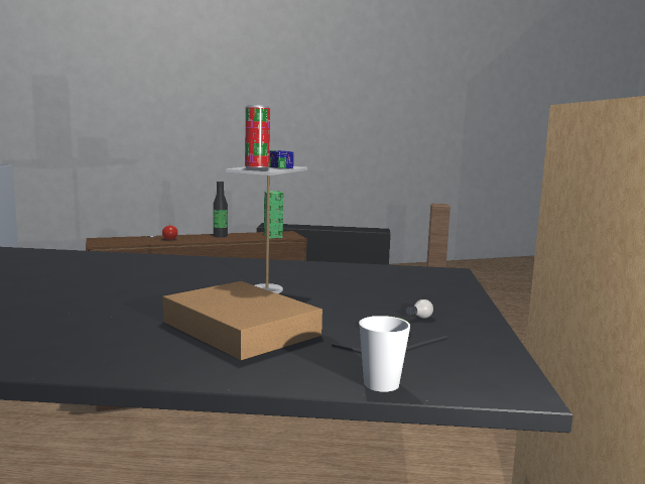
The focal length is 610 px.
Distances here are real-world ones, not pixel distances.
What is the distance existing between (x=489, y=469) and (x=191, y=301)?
135.0cm

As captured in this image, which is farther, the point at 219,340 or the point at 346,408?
the point at 219,340

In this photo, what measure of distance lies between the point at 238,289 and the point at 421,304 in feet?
1.216

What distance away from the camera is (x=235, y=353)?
3.290 feet

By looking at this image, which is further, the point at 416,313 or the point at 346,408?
the point at 416,313

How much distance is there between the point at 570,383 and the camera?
134.9 cm

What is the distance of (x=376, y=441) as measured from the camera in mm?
2164

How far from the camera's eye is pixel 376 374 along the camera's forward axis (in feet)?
2.909

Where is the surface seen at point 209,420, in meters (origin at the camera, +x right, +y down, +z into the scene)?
(-0.425, 0.671, 2.277)

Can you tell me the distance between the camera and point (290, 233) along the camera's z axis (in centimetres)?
269.1

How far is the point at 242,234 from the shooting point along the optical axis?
2.631m

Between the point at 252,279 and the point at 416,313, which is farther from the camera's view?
the point at 252,279

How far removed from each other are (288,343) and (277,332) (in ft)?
0.121

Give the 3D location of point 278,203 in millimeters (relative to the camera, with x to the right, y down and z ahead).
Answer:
(-184, -162, 2543)

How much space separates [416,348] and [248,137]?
1.870ft

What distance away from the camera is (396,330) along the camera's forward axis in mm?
928

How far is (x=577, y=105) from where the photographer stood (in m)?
1.384
